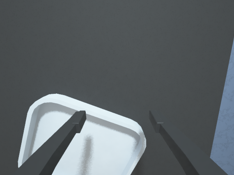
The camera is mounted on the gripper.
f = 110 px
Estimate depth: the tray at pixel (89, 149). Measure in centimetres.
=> 22.4 centimetres.
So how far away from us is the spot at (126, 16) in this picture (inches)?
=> 6.5 inches.
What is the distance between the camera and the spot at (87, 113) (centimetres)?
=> 18.3 centimetres.
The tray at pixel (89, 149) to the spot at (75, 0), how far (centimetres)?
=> 25.2 centimetres.
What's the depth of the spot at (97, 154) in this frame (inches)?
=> 9.0 inches.
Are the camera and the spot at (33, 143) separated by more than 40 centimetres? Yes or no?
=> No.
